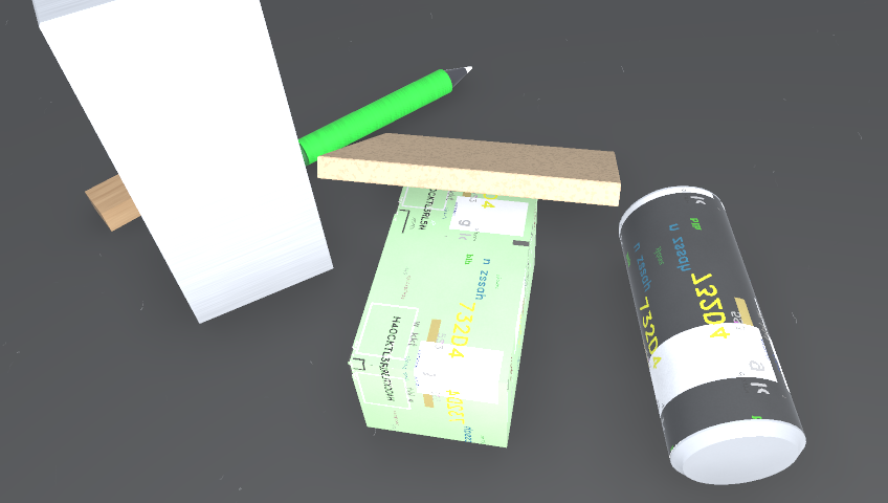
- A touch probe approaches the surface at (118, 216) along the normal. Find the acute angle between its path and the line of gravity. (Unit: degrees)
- 90°
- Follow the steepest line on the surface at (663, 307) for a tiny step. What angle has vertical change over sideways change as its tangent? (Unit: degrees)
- 49°
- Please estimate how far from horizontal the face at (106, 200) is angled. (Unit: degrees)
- 0°
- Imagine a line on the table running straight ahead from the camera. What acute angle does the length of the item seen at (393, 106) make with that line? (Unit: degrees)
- 58°
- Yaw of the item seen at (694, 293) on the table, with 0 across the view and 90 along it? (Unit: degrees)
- 89°
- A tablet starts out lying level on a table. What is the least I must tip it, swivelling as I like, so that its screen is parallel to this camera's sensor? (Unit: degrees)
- 40°
